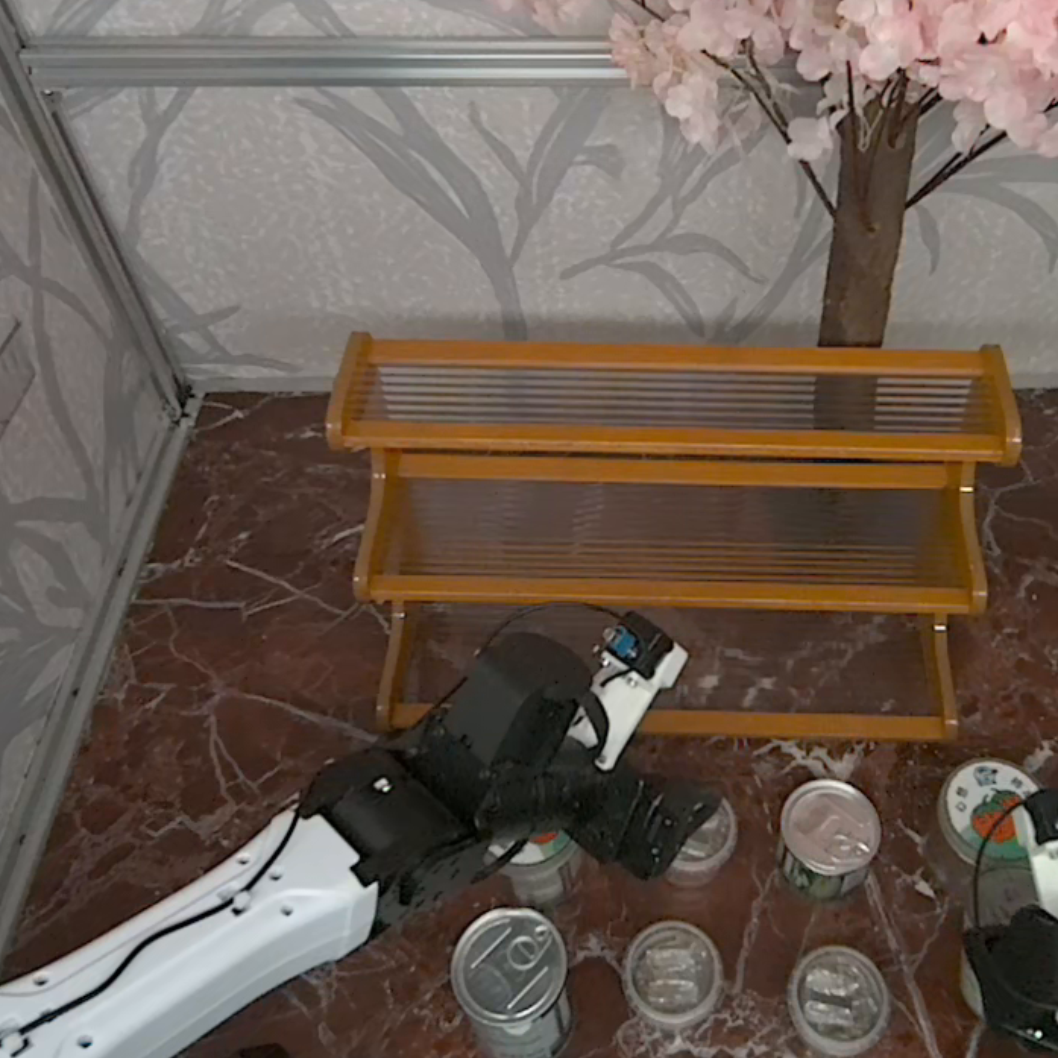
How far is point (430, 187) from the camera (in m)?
1.080
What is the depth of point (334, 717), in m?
0.980
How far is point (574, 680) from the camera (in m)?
0.623
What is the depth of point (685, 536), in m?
1.102
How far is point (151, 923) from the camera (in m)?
0.488
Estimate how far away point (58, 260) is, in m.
1.066
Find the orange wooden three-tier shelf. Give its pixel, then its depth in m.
(797, 519), 1.130 m
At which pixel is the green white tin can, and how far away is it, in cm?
(512, 969), 73.5 cm
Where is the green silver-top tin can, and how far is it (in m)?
(829, 828), 0.854 m
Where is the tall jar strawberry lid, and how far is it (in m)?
(553, 870), 0.824 m
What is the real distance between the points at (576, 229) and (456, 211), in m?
0.119
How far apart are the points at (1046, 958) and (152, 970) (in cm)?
41.8
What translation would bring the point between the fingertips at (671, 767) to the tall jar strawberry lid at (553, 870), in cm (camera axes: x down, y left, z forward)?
8.5, 8.7, 3.4
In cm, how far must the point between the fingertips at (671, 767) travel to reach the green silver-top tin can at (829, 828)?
15.1
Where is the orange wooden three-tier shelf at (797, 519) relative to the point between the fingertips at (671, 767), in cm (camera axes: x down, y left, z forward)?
-16.3, -13.3, 34.0
